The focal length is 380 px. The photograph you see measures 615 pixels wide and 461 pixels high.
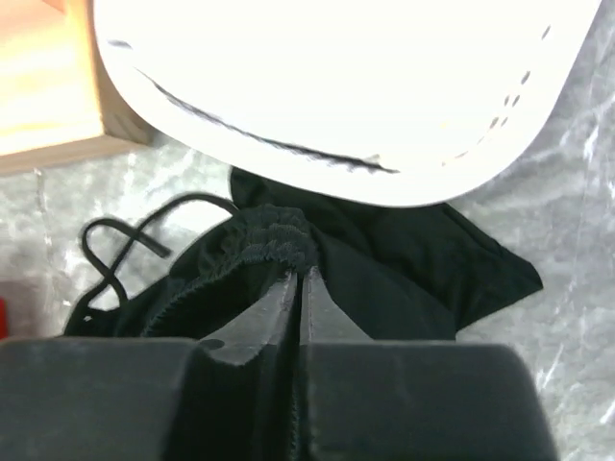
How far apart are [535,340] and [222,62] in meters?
0.271

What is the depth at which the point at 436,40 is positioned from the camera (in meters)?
0.198

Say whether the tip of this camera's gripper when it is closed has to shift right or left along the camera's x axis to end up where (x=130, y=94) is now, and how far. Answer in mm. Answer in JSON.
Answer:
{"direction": "left", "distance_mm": 95}

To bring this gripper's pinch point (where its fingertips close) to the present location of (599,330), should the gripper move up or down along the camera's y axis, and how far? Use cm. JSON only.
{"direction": "down", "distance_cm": 4.9}

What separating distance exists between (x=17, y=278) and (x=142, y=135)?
0.577ft

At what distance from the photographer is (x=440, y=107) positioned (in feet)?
0.650

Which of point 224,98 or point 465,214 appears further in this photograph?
point 465,214

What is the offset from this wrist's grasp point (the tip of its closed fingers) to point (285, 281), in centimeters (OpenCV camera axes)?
(-0.4, -0.1, -2.6)

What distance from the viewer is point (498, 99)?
0.609ft

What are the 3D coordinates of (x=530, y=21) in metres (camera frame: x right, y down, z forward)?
(0.103, -0.099, 0.178)

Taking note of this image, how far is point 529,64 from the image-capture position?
0.580 feet

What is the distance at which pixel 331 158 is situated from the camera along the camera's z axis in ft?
0.653

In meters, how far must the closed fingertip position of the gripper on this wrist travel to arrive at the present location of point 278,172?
0.064

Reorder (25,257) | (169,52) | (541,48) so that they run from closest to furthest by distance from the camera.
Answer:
(541,48), (169,52), (25,257)

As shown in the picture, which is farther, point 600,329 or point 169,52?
point 600,329

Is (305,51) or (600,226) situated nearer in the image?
(305,51)

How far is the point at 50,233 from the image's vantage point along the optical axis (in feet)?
1.044

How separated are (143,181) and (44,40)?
0.140 metres

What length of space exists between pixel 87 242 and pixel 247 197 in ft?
0.506

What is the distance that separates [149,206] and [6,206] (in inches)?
5.46

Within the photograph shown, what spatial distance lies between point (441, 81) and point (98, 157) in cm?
26.7

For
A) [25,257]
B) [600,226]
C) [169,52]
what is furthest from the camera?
[25,257]

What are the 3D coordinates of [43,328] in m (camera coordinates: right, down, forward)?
(-0.236, 0.087, 0.324)

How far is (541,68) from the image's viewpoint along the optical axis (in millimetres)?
173

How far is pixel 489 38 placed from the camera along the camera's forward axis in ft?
0.613

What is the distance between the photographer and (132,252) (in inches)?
12.00

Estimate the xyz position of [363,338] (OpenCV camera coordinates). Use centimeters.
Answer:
(1.0, 2.3, 8.0)
